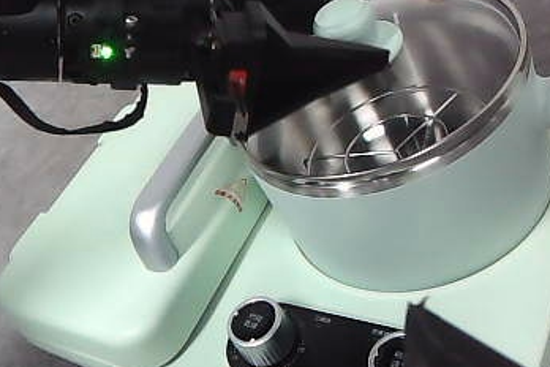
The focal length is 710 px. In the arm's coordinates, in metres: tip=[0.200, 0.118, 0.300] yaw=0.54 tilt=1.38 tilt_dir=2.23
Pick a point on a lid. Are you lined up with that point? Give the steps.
Lid: pixel (403, 122)
Where the gripper would land if lowered straight down: below the image
Offset right in the image: about 0.054 m
Offset up in the image: about 0.258 m
Image right, in the arm's axes = (cos(yaw), sin(yaw)) = (cos(0.54), sin(0.54)) = (0.858, 0.514)
Image up, in the arm's axes = (-sin(yaw), cos(yaw)) = (-0.514, 0.858)
Move = offset right * image right + offset up * image up = 0.054 * (0.858, 0.514) + 0.258 * (-0.514, 0.858) = (-0.086, 0.249) m
Goal = tip + move = (0.200, 0.118) + (-0.086, 0.249) = (0.114, 0.367) m
Length of the move = sqrt((-0.086)^2 + 0.249^2) = 0.263 m
Lined up (within 0.02 m)? 0.263 >= 0.02, so no
